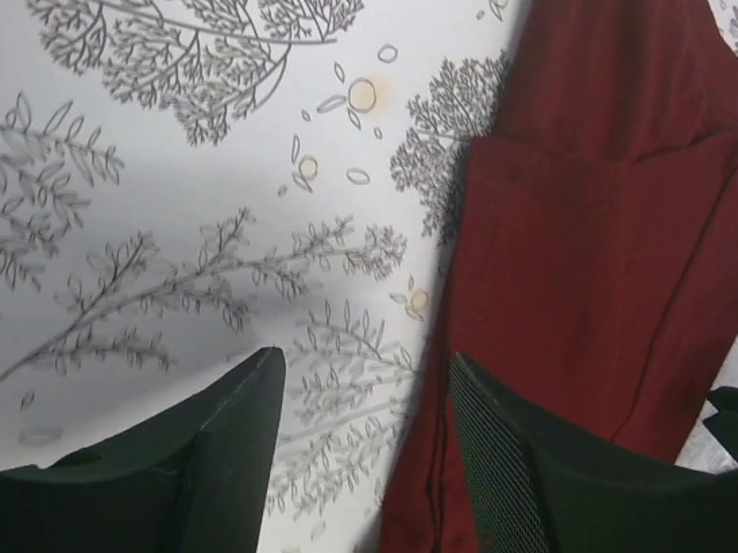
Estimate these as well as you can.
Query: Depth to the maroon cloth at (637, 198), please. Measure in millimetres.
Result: 220
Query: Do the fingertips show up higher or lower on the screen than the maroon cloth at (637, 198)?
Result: lower
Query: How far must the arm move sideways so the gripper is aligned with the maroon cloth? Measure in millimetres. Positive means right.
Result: 114
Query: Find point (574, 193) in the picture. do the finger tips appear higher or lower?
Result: lower
